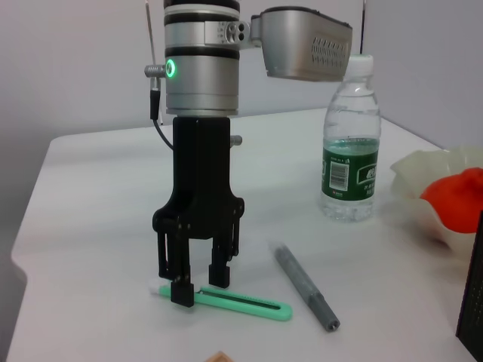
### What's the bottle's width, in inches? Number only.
2.3

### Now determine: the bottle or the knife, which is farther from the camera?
bottle

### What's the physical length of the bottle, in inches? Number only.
7.1

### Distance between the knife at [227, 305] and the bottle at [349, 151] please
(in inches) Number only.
8.2

